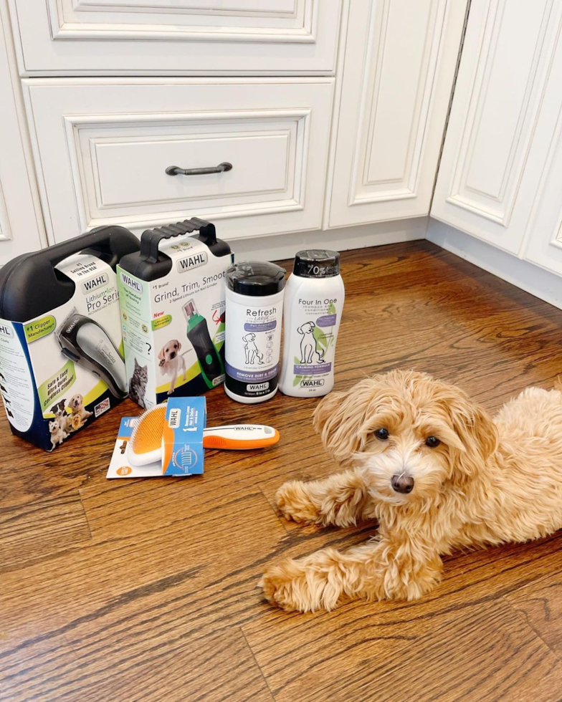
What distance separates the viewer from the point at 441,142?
164cm

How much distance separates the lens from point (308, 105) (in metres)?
1.39

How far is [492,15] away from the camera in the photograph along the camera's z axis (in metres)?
1.42

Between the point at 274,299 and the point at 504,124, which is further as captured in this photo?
the point at 504,124

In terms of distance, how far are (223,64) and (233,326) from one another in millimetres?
624

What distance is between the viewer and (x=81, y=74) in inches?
45.3

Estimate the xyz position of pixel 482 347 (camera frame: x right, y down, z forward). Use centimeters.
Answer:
(46, -1, 133)

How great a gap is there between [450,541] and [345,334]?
0.63 meters

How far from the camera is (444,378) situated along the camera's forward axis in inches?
47.6

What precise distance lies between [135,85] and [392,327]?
2.55 ft

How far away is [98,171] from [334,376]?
665 mm

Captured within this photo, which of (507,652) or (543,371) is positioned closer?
(507,652)

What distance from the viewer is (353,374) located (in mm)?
1209

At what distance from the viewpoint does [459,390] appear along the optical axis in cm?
73

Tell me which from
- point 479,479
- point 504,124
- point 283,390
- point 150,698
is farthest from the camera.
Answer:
point 504,124

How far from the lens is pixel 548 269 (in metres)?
1.40

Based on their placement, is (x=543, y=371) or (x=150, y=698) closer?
(x=150, y=698)

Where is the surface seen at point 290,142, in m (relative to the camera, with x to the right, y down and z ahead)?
(0.02, -0.51, 1.42)

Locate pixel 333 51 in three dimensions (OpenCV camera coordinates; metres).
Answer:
(0.12, -0.71, 1.36)

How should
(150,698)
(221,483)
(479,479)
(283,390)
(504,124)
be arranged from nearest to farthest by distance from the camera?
(150,698) → (479,479) → (221,483) → (283,390) → (504,124)

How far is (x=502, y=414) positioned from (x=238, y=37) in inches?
37.3

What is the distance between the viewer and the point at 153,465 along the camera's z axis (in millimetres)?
932

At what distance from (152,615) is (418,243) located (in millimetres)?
1441
